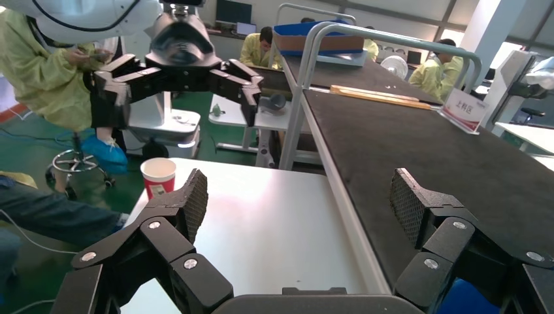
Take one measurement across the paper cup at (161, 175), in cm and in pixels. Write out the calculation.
Real size ≈ 7.5 cm
Edge pixels: (144, 180), (175, 172)
Apparent size = √((175 − 144)² + (180 − 172)²) = 32 px
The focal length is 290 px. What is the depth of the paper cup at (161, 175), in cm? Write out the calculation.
Depth = focal length × real size ÷ apparent size = 290 × 7.5 ÷ 32 = 68.0 cm
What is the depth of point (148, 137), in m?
2.007
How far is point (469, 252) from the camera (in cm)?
9.5
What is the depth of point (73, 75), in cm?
133.8
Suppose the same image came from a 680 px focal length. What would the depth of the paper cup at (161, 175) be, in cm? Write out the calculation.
Depth = focal length × real size ÷ apparent size = 680 × 7.5 ÷ 32 = 159.4 cm
